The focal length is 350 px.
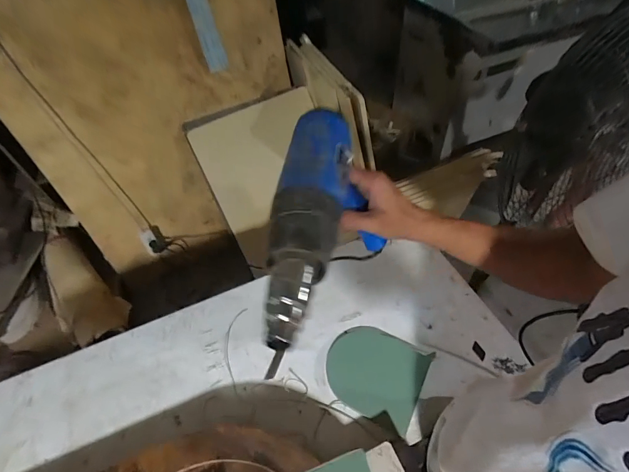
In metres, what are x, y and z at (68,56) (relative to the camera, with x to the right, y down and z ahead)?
(-0.843, -0.617, 1.200)

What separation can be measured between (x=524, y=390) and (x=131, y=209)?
1.601 m

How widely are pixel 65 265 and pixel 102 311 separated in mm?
272

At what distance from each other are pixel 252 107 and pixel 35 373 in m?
1.592

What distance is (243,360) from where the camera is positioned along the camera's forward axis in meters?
0.682

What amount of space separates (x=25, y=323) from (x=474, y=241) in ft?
5.725

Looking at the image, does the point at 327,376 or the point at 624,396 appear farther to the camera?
the point at 327,376

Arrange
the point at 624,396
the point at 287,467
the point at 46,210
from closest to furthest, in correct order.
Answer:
the point at 624,396 → the point at 287,467 → the point at 46,210

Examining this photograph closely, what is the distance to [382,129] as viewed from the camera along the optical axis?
2.775 m

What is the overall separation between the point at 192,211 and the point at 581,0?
2289 millimetres

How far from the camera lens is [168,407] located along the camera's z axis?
2.082ft

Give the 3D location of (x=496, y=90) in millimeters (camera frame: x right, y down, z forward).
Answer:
(1108, -885, 2127)

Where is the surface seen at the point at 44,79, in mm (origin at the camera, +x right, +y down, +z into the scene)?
(-916, -530, 1190)

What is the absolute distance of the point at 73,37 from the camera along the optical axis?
1168 millimetres

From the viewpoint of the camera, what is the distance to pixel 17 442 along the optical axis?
0.603m

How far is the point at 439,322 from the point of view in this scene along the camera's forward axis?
0.724 meters

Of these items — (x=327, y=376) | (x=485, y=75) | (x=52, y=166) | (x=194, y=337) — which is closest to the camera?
(x=327, y=376)

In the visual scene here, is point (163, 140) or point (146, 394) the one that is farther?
point (163, 140)

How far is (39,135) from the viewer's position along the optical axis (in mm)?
1257

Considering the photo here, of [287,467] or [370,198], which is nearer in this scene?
[370,198]

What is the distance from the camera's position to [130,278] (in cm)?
174.3

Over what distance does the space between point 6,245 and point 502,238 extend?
186.8 cm

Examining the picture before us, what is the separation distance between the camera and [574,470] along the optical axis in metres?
0.214
